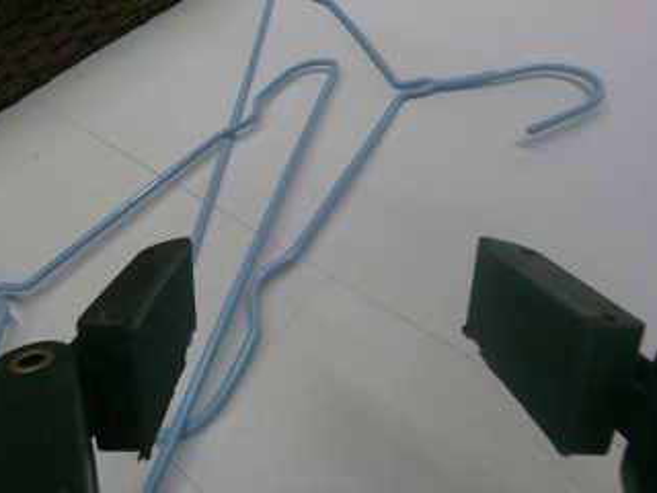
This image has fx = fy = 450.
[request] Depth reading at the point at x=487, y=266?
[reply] Approx. 3.8 inches
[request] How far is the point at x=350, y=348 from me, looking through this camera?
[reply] Approx. 6.7 inches
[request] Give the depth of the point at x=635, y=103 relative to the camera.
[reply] Approx. 9.2 inches
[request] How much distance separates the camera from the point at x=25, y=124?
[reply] Approx. 11.4 inches
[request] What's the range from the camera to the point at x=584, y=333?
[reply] Approx. 2.8 inches
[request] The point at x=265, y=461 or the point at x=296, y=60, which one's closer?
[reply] The point at x=265, y=461
